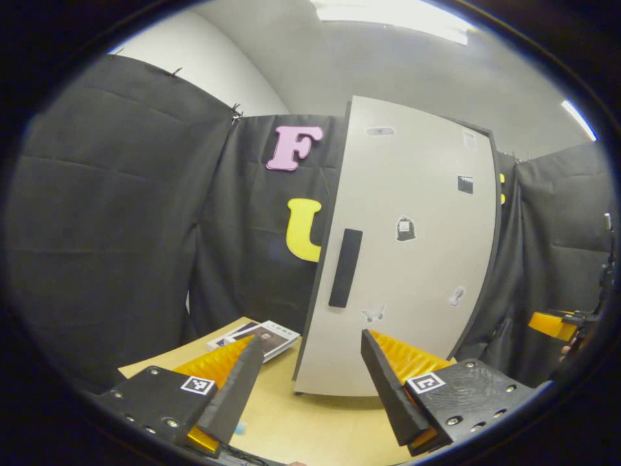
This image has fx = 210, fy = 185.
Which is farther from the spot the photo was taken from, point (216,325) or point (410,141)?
Point (216,325) is further.
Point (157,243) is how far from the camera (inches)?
It's 32.6 inches away.
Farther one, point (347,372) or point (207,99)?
Point (207,99) is further away.
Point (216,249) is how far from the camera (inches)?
It's 41.6 inches away.
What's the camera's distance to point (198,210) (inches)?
Approximately 41.7 inches.
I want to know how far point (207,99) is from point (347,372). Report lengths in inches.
Roughly 66.8 inches.
